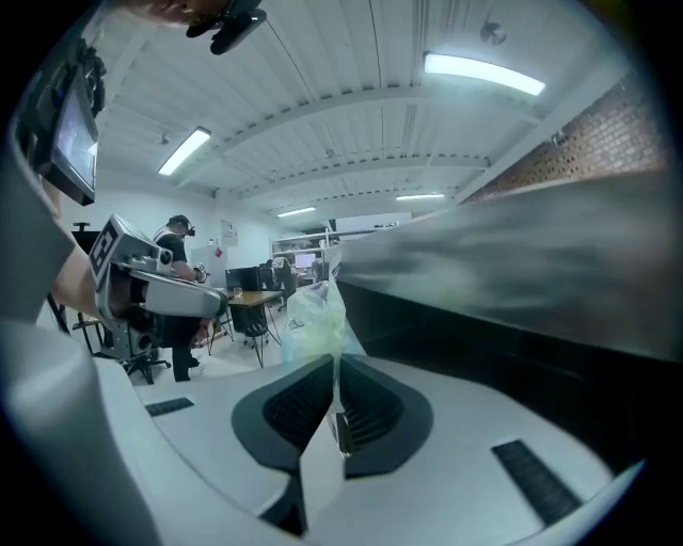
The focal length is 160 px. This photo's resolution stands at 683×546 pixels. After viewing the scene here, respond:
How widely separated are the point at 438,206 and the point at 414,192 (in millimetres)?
733

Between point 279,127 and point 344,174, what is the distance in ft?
4.647

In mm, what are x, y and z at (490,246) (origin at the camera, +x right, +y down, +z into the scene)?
(84, -14, 71)

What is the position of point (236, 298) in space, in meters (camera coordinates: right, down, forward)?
(-1.126, 0.277, 1.549)

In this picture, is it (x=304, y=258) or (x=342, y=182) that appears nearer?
(x=342, y=182)

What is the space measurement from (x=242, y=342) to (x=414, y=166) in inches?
148.83

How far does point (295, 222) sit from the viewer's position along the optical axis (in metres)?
4.160

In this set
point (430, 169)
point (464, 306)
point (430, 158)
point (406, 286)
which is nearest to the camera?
point (464, 306)

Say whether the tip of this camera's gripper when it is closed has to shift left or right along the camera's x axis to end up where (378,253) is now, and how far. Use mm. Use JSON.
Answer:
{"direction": "right", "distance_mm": 50}

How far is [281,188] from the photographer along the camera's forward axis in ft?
9.554

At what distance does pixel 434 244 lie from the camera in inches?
4.28

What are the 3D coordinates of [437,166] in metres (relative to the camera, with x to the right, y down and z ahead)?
(1.645, -1.812, 2.229)

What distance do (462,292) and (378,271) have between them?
0.102 m

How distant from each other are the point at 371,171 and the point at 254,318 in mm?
2966

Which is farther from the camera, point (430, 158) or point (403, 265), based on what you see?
point (430, 158)

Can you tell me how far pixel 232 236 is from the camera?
307.7 cm

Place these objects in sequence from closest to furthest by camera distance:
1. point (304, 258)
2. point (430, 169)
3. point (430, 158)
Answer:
point (430, 158) < point (430, 169) < point (304, 258)

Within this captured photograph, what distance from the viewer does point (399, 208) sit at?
3.629 meters

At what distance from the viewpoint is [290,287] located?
3221 mm

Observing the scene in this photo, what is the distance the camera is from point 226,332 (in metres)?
2.120

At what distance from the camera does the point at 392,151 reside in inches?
85.52

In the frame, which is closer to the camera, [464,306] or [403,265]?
[464,306]

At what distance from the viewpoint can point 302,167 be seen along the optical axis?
2558mm

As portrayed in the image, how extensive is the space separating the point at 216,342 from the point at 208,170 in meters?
2.814

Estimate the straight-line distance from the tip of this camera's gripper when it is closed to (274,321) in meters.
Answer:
2.912

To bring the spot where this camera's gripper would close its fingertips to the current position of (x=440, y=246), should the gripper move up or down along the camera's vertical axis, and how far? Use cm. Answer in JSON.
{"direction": "up", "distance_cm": 7.1}

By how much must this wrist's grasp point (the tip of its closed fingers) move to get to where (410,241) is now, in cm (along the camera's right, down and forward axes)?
(6.7, -8.0, 2.6)
